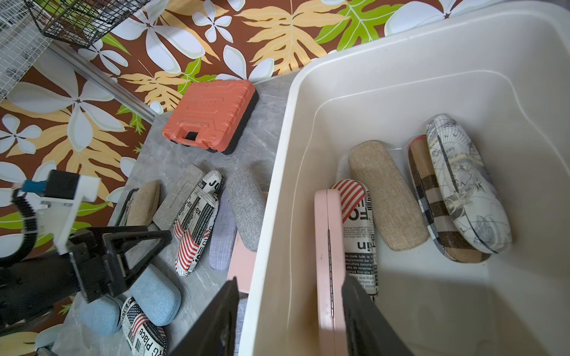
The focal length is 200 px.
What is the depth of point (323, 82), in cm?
25.6
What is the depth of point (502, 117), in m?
0.20
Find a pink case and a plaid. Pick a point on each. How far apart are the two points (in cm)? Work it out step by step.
Pink case: at (329, 244), depth ≈ 21.2 cm
Plaid: at (450, 241), depth ≈ 21.9 cm
Offset across the image ≈ 13.4 cm
Depth offset = 21.9 - 21.2 = 0.7 cm
Straight-line distance = √(offset across the image² + depth offset²) = √(13.4² + 0.7²) = 13.4 cm
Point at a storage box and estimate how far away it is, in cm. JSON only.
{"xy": [481, 67], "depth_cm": 20.3}
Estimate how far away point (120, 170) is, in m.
0.73
